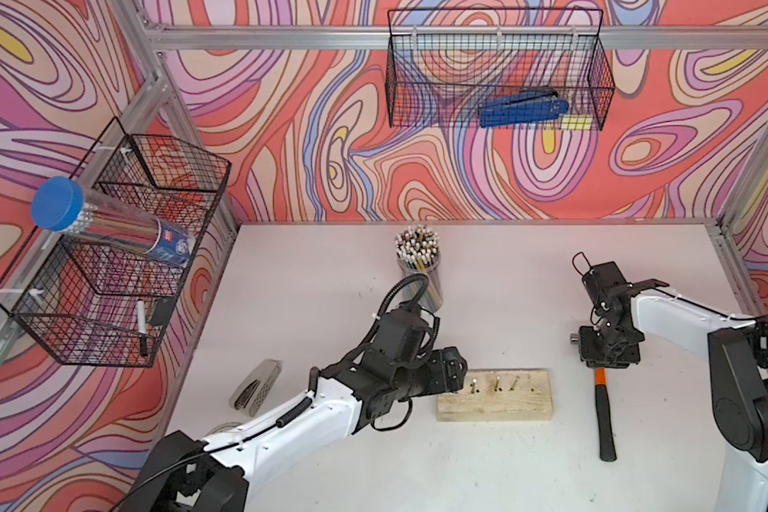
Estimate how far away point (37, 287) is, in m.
0.64
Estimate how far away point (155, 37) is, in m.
0.89
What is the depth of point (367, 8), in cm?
89.8
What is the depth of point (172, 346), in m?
1.02
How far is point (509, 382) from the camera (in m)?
0.92
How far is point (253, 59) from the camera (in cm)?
95.6
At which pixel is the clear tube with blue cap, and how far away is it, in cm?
(64, 203), 62.6 cm
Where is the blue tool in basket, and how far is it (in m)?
(547, 105), 0.879 m
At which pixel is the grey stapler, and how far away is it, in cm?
(251, 390), 92.6 cm
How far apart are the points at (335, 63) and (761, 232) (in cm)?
96.5
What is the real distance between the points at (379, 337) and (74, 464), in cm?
50.5
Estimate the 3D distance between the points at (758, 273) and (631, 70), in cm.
54.4
